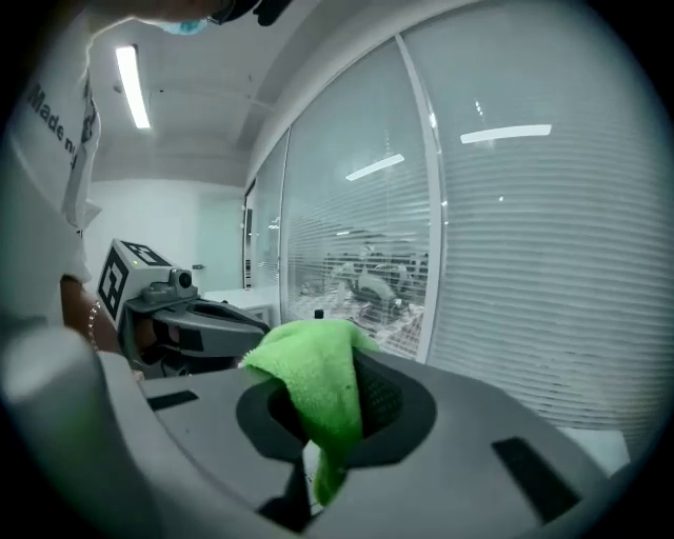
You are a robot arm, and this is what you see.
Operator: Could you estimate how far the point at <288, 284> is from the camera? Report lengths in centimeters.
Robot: 113.2
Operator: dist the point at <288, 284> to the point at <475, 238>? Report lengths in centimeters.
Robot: 109.8
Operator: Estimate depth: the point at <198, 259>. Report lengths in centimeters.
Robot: 222.6
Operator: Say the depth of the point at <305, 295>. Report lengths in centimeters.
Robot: 95.2
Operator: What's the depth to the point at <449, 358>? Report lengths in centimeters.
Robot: 37.9
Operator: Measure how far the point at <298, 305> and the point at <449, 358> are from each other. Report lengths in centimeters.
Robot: 88.1
